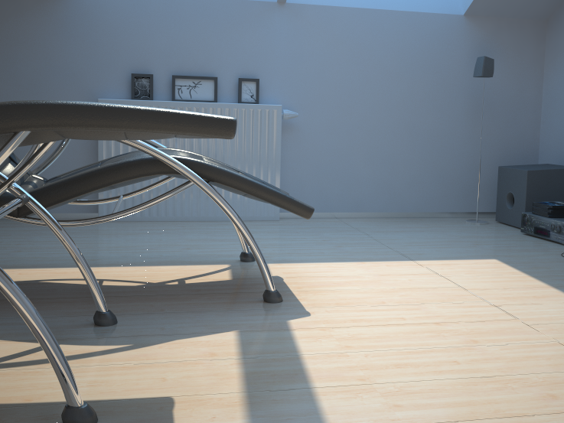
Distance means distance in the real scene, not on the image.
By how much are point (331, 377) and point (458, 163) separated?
350cm

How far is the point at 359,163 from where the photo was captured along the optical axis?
4893 mm

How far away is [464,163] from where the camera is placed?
16.5 feet

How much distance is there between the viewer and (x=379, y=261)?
3382 mm

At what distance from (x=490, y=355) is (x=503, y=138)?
3368mm

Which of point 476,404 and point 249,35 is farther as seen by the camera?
point 249,35

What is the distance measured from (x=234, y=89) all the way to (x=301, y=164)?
0.70 m

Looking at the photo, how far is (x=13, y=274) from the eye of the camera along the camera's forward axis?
299 cm

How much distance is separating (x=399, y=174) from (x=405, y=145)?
0.72 feet

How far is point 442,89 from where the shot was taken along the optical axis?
4.93 meters

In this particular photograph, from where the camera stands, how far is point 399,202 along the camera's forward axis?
16.4ft

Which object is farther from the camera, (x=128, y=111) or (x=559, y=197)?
(x=559, y=197)

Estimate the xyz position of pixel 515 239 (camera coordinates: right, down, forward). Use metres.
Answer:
(1.44, 0.18, 4.12)

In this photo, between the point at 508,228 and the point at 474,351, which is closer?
the point at 474,351

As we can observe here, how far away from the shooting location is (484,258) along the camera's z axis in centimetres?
353

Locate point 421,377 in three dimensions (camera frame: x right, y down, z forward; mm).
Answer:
(380, 453, 1846)

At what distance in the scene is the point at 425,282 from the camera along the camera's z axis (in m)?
2.96

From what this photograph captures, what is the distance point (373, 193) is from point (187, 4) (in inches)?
72.7

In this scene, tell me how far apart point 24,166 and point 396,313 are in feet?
4.44

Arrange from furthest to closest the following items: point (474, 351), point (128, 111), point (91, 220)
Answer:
point (91, 220) → point (474, 351) → point (128, 111)

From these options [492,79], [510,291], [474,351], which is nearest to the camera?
[474,351]

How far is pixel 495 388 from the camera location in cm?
177

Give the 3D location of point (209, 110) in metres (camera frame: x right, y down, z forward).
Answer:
(-0.48, -0.67, 4.53)
